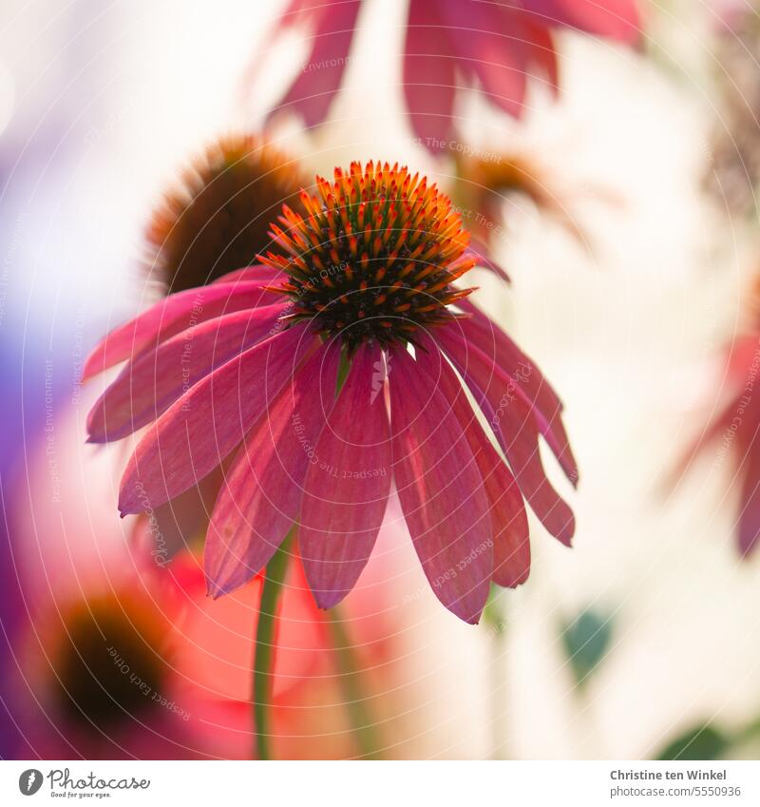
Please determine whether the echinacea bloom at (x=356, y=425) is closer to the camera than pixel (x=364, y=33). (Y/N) Y.
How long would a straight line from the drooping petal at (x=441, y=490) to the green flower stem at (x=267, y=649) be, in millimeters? The distance separating the drooping petal at (x=441, y=490) and the green flower stem at (x=267, y=649) is roughly 52 mm.
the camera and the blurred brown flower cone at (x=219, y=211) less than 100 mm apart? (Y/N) N.
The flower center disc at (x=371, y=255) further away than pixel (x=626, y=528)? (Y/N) N.
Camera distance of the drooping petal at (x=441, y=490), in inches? The range from the camera to the drooping petal at (x=441, y=490) is 6.8 in.
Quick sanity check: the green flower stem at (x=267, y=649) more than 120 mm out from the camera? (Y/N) Y.
